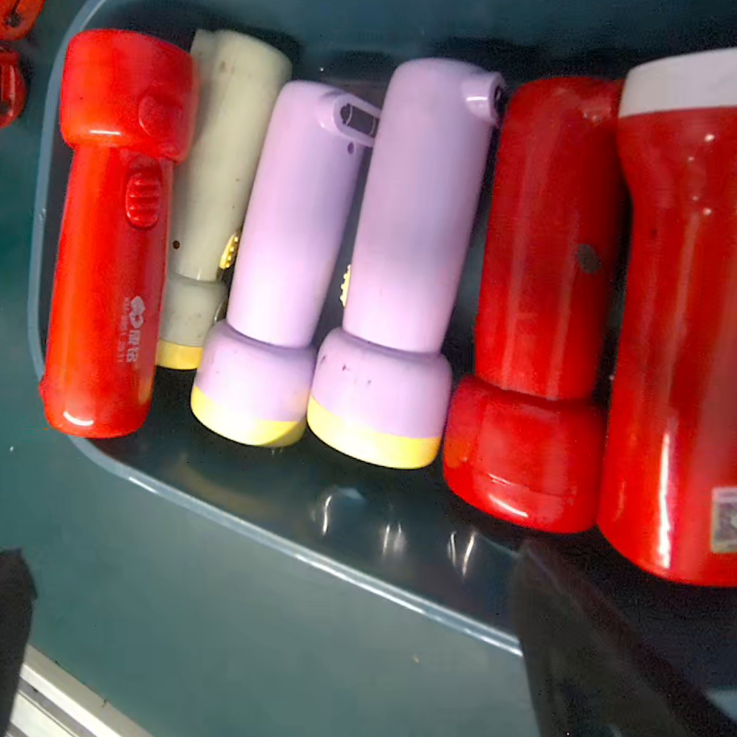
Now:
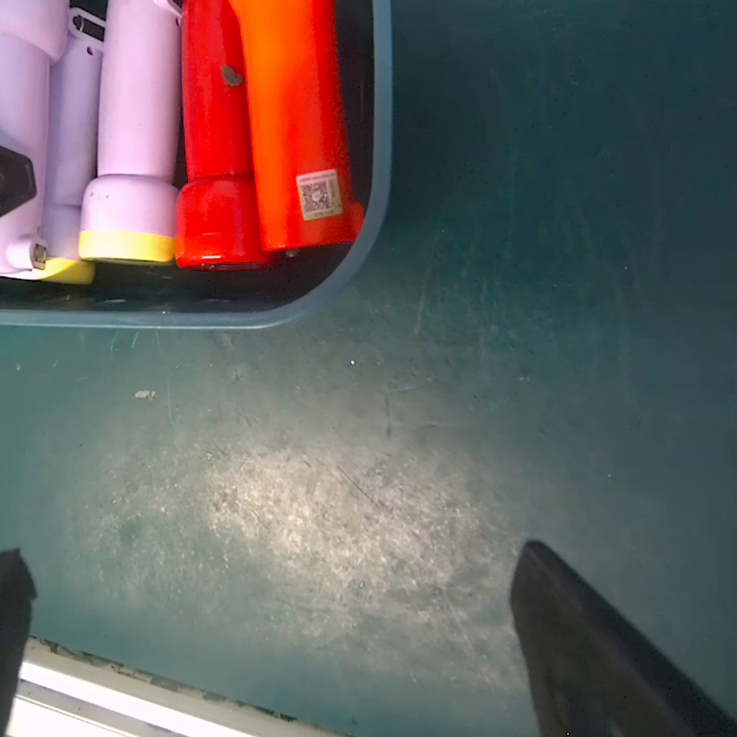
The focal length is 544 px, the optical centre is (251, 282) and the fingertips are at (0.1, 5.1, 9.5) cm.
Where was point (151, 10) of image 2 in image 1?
[463, 121]
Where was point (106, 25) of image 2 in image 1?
[382, 120]
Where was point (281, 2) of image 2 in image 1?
out of view
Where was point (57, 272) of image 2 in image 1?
[272, 440]
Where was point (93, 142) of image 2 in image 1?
[337, 270]
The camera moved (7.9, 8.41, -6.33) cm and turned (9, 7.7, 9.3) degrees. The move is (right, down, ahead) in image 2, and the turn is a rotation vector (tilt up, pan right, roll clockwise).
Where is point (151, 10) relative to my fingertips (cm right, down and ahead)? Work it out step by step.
Same point in image 1: (463, 121)
Lens distortion: small
Corrected for the turn = (463, 121) rotated by (-9, -7.7, -9.3) degrees = (357, 191)
Parallax in x = 357 - 151 = 206 px
Pixels from centre = 357 - 251 = 106 px
Depth = (focal length * move right - pixels from centre * move ahead) / parallax = (544 * 7.9 - 106 * (-6.33)) / 206 = (4297.6 - (-670.98)) / 206 = 4968.58 / 206 = 24.1 cm
Right of the camera: about -4.4 cm
Down from the camera: about -11.2 cm
Offset = (right, down, depth) - fingertips = (-4.4, -11.2, 24.1) - (0.1, 5.1, 9.5) = (-4.5, -16.3, 14.6) cm
Between the fingers? no
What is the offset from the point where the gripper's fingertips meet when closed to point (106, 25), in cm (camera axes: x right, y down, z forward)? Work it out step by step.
Same point in image 1: (382, 120)
Lens distortion: small
Corrected for the turn = (382, 120) rotated by (-9, -7.7, -9.3) degrees = (284, 200)
Parallax in x = 284 - 106 = 178 px
Pixels from centre = 284 - 251 = 33 px
Depth = (focal length * move right - pixels from centre * move ahead) / parallax = (544 * 7.9 - 33 * (-6.33)) / 178 = (4297.6 - (-208.89)) / 178 = 4506.49 / 178 = 25.3 cm
Right of the camera: about -6.8 cm
Down from the camera: about -11.2 cm
Offset = (right, down, depth) - fingertips = (-6.8, -11.2, 25.3) - (0.1, 5.1, 9.5) = (-6.9, -16.3, 15.8) cm
Between the fingers? no
